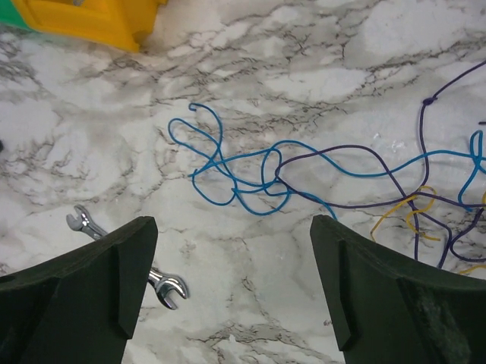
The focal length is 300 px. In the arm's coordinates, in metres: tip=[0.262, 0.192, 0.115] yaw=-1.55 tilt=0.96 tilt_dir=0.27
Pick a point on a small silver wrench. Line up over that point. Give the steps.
Small silver wrench: pixel (164, 283)
Spot straight below the gripper: (277, 212)
Offset right in the image ≈ -0.104 m
Offset up in the image ≈ -0.066 m
Image right, in the arm's axes = (cos(yaw), sin(yaw)) = (cos(-1.55), sin(-1.55)) = (0.021, -1.000)
Image up, in the arm's axes = (-sin(yaw), cos(yaw)) = (1.000, 0.021)
Move = offset right · image right + offset up · image up = -0.104 · (0.021, -1.000) + (-0.066) · (1.000, 0.021) = (-0.068, 0.103) m
Target = tip + move = (0.262, 0.192) + (-0.068, 0.103) = (0.194, 0.295) m
Distance to move = √((-0.068)² + 0.103²) = 0.123 m
Lined up already (within 0.02 m)? 0.123 ≥ 0.02, so no
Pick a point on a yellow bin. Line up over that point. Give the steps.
Yellow bin: pixel (117, 23)
Spot straight below the gripper: (277, 212)
Offset right in the image ≈ -0.112 m
Offset up in the image ≈ 0.149 m
Image right, in the arm's axes = (cos(yaw), sin(yaw)) = (cos(-1.55), sin(-1.55)) = (0.021, -1.000)
Image up, in the arm's axes = (-sin(yaw), cos(yaw)) = (1.000, 0.021)
Move = offset right · image right + offset up · image up = -0.112 · (0.021, -1.000) + 0.149 · (1.000, 0.021) = (0.147, 0.115) m
Target = tip + move = (0.262, 0.192) + (0.147, 0.115) = (0.409, 0.307) m
Distance to move = √(0.147² + 0.115²) = 0.187 m
Lined up already (within 0.02 m)? 0.187 ≥ 0.02, so no
